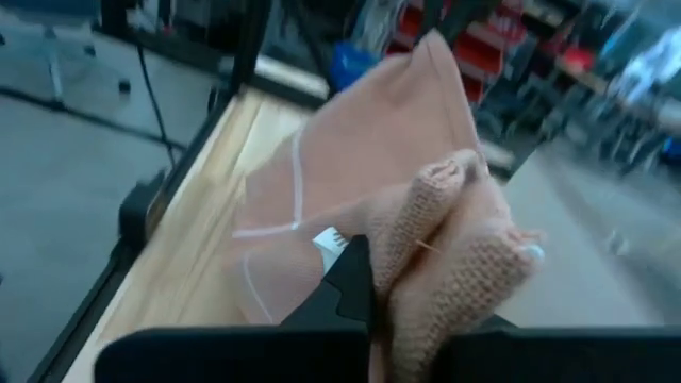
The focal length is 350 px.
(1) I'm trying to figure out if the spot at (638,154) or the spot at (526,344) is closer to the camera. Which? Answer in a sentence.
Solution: The spot at (526,344) is nearer.
